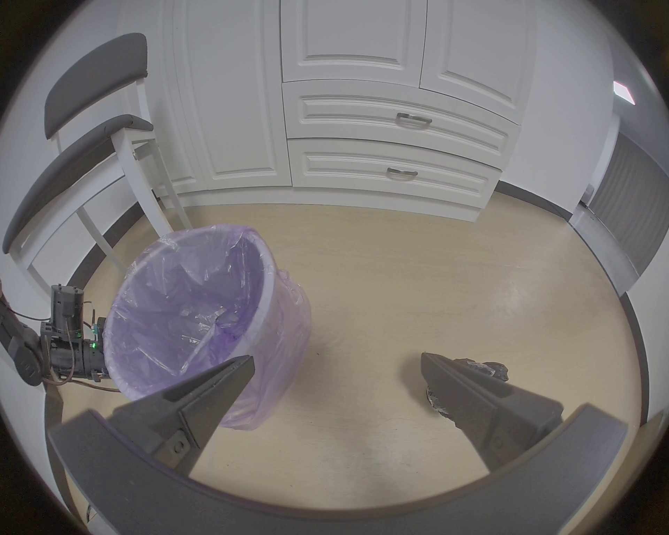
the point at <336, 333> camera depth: 37.3 cm
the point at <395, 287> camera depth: 45.1 cm
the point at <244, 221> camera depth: 64.3 cm
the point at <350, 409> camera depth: 27.5 cm
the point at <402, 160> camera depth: 52.9 cm
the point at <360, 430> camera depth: 24.9 cm
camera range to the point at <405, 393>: 28.9 cm
